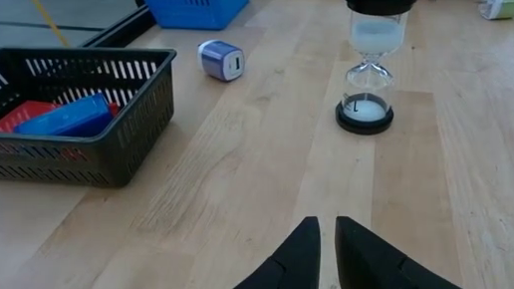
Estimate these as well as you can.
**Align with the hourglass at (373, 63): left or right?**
right

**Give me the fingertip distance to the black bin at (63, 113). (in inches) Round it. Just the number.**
9

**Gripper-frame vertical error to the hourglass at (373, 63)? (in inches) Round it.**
up by 2

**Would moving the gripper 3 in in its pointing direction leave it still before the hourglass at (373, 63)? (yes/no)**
Yes.

